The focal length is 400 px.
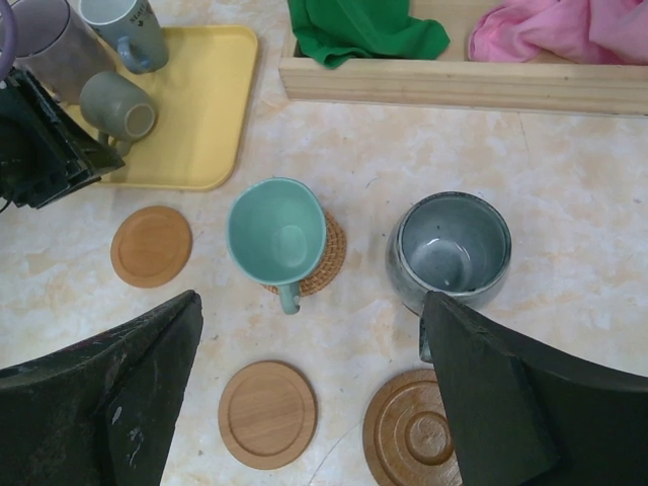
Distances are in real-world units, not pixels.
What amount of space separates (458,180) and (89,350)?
0.370 m

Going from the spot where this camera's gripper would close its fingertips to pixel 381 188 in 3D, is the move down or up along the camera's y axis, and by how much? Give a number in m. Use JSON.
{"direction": "up", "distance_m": 0.079}

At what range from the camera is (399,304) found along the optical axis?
367mm

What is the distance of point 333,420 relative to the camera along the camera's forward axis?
34.5 cm

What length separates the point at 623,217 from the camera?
362 millimetres

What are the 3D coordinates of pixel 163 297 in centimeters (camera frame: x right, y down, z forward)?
(-16.3, 5.2, 40.2)

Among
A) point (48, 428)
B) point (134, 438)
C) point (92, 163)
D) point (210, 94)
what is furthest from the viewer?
point (210, 94)

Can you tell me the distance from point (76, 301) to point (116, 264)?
58mm

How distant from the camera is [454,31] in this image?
0.442 m

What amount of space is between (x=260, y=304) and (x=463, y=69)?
11.62 inches

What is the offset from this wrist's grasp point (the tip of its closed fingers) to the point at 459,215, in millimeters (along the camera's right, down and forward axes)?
(115, -46, 178)

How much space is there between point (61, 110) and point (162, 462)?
0.357 meters

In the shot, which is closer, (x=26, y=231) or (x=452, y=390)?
(x=452, y=390)

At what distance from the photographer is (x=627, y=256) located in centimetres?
35.1

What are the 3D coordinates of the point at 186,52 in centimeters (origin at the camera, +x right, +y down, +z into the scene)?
(-17.3, -24.4, 49.5)

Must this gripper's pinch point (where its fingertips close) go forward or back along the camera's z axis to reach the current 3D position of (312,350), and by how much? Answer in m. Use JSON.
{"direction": "forward", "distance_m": 0.216}

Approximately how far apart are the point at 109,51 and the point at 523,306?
0.564 metres

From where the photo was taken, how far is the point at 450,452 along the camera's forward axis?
319 mm

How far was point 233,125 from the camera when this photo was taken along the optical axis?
1.481ft

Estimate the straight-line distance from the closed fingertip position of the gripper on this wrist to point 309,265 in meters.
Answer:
0.185

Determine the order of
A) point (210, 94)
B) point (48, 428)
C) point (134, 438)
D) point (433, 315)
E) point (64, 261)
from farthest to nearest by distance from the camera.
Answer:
point (210, 94)
point (64, 261)
point (433, 315)
point (134, 438)
point (48, 428)

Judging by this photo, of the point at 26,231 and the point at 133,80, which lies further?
the point at 133,80

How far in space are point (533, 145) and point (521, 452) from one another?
385 mm

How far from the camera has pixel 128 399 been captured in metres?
0.092

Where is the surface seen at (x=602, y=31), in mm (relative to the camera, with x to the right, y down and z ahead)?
(249, -191, 350)

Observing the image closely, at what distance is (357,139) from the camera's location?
1.395 feet

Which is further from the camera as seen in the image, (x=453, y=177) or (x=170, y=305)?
(x=453, y=177)
